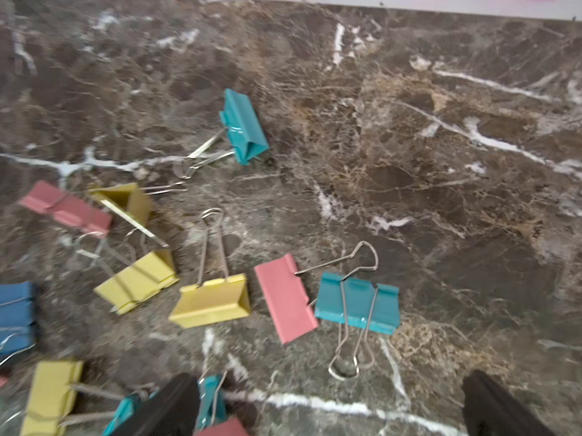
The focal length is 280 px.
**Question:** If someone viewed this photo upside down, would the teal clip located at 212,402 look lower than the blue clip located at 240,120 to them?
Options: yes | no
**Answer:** no

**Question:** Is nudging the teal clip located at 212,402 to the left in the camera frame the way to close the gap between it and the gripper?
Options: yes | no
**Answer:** no

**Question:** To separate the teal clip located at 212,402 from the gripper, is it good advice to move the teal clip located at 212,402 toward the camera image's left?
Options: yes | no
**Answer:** yes

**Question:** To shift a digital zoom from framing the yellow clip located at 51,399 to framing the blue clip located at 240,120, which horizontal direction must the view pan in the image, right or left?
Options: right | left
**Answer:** right

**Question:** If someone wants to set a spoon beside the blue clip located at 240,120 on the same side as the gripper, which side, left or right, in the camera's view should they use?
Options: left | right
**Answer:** right

